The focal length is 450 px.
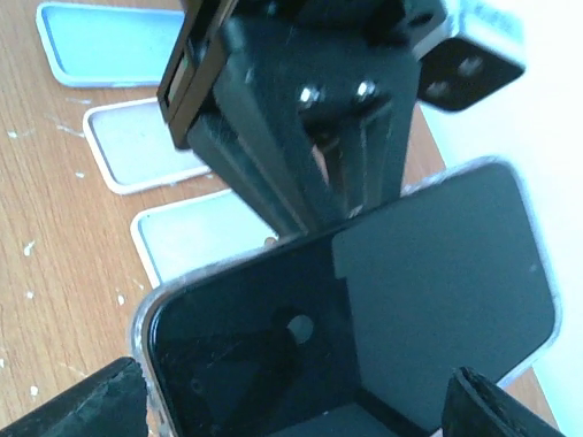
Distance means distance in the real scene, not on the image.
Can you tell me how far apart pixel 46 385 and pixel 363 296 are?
0.264 meters

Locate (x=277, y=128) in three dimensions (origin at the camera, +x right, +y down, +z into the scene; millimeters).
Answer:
(-4, -24, 122)

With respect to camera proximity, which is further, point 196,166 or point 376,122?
point 196,166

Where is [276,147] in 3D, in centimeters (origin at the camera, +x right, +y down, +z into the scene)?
(-0.4, -1.9, 12.3)

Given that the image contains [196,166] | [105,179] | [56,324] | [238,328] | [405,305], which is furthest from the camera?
[196,166]

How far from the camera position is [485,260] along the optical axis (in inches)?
5.96

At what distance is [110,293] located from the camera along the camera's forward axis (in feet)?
1.097

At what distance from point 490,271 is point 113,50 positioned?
375 millimetres

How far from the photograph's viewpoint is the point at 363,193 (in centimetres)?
15.1

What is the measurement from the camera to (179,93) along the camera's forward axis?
15.5 centimetres

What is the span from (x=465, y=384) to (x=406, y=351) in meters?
0.050

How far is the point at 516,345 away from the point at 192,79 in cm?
14.0

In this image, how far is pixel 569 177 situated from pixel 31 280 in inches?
20.64

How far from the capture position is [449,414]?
0.285 ft

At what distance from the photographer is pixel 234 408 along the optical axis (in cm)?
10.5

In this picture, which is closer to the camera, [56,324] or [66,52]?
[56,324]

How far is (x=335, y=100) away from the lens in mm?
133

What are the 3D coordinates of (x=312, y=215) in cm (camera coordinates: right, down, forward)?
(0.6, -0.1, 12.9)

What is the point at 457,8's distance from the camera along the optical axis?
15.9 centimetres

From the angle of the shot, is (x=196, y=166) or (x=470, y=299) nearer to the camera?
(x=470, y=299)

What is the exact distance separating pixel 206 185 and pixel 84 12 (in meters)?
0.185

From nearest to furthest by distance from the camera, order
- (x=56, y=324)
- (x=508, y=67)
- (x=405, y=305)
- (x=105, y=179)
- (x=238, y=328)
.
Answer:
(x=238, y=328) → (x=405, y=305) → (x=508, y=67) → (x=56, y=324) → (x=105, y=179)

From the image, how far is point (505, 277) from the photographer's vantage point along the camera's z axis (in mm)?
155
